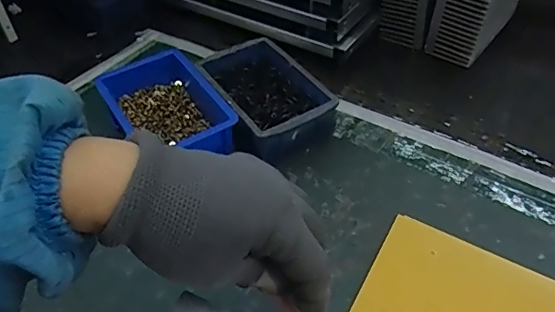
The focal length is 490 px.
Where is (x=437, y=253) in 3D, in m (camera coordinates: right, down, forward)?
(0.135, 0.082, 0.416)

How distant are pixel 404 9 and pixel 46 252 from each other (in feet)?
1.758

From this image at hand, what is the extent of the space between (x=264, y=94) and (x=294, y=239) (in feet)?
1.030

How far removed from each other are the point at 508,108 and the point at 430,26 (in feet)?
0.448

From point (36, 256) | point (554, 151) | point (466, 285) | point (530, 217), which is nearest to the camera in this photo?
point (36, 256)

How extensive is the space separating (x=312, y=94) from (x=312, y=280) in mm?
286

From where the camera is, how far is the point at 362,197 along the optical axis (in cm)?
46.6

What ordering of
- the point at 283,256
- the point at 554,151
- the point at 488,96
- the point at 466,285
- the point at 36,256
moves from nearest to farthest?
the point at 36,256 → the point at 283,256 → the point at 466,285 → the point at 554,151 → the point at 488,96

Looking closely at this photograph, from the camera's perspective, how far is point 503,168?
0.487m

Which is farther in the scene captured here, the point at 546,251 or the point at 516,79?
the point at 516,79

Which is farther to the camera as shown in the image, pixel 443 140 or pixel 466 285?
pixel 443 140

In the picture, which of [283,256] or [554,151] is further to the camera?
[554,151]

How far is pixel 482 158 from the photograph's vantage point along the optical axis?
1.635ft

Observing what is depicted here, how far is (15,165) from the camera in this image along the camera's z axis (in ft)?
0.610

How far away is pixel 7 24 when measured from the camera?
2.220 feet

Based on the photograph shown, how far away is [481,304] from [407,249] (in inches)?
2.74

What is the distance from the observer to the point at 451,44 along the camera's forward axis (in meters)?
0.601

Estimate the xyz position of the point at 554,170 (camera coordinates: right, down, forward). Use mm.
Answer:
(274, 15, 488)

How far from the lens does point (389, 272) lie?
40.2 cm

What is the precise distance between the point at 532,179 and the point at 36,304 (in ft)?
1.486

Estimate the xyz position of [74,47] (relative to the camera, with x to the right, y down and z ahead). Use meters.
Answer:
(-0.286, -0.153, 0.693)

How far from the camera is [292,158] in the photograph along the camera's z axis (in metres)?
0.501

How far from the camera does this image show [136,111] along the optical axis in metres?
0.533
